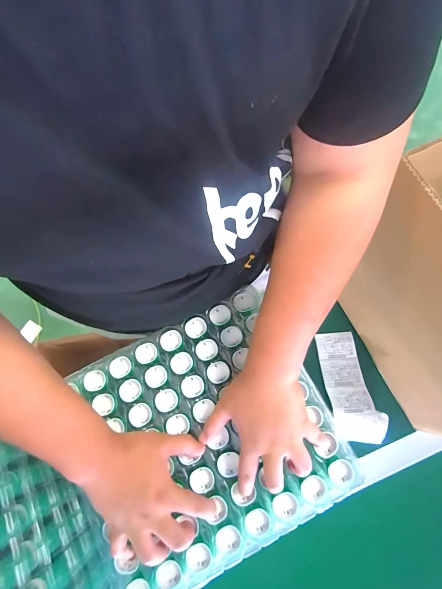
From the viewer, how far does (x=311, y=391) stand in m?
0.43

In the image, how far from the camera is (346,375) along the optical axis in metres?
0.58

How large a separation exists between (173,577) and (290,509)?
162mm

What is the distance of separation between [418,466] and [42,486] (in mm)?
614

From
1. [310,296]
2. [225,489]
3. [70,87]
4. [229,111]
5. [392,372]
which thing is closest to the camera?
[70,87]

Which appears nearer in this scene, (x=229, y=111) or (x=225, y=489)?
(x=229, y=111)

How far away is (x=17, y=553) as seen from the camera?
326 mm

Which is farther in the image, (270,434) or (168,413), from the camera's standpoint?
(168,413)

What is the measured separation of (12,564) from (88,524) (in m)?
0.12

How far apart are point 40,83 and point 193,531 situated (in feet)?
1.46

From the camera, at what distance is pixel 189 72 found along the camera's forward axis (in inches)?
5.68

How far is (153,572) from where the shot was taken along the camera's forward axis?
1.217ft

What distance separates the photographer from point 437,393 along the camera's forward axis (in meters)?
0.45

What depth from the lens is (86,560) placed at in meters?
0.40

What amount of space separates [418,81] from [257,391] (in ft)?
1.02

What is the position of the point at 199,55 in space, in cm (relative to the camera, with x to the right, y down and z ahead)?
(-1.0, -10.7, 14.1)

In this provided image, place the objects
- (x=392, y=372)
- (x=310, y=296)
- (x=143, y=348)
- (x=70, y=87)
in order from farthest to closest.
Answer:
1. (x=392, y=372)
2. (x=143, y=348)
3. (x=310, y=296)
4. (x=70, y=87)

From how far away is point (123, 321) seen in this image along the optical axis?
0.37 m

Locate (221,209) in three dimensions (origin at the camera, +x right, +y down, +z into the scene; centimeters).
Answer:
(0.1, -7.0, 26.1)

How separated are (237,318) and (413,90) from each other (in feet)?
1.03

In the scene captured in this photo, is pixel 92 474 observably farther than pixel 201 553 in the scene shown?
No

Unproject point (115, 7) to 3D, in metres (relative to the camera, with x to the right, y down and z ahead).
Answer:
(-0.041, -0.111, 0.121)

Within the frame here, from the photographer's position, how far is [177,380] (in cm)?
43.7
